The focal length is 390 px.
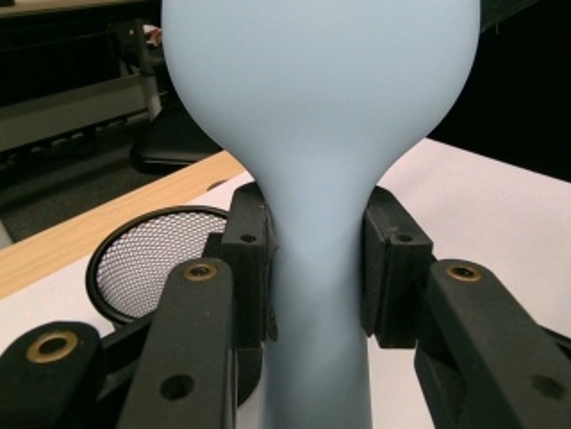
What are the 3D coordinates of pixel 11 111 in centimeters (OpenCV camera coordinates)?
(-97.3, -36.4, 135.9)

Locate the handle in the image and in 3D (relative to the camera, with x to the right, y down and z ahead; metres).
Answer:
(318,267), at (0.008, 0.013, 0.094)

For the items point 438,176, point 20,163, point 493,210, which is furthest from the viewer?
point 20,163

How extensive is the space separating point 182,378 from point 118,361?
2.2 centimetres

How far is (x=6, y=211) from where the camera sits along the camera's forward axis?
1498mm

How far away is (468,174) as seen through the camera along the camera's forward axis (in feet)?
1.513

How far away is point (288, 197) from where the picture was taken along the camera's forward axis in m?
0.095

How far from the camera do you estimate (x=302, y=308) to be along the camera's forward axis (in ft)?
0.310

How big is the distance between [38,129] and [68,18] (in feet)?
2.304

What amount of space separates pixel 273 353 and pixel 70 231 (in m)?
0.385

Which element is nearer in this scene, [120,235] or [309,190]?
[309,190]

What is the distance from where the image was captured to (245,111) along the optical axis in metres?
0.089

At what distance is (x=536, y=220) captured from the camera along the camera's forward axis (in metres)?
0.386

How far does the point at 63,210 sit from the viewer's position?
4.948 feet

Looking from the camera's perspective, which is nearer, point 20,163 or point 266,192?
point 266,192

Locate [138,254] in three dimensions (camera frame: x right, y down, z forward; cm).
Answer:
(-8.7, 2.4, 22.9)

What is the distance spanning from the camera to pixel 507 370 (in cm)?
5.2

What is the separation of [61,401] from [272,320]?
5.2 centimetres
